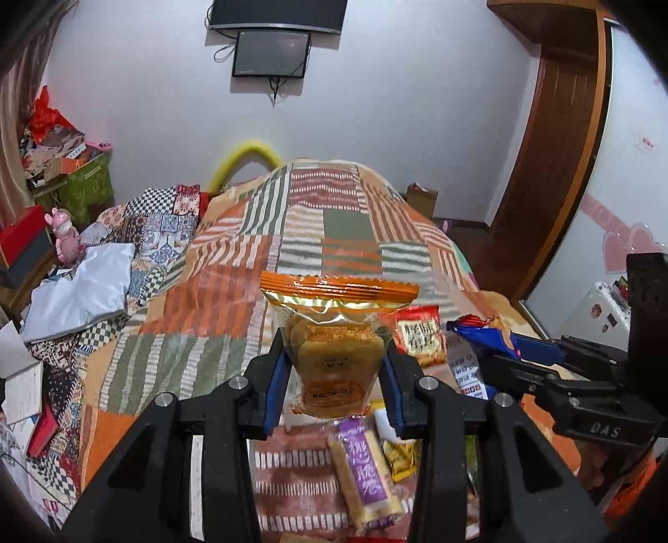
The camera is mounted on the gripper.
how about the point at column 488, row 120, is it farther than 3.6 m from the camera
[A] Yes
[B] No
B
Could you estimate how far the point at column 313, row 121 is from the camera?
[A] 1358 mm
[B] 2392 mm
A
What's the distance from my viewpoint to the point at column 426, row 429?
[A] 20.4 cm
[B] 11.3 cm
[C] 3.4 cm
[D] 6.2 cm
D
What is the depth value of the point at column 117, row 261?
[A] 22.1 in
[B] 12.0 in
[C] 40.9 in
A
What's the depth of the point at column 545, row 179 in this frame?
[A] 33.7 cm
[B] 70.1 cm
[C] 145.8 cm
C
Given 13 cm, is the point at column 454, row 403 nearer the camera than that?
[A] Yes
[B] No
A
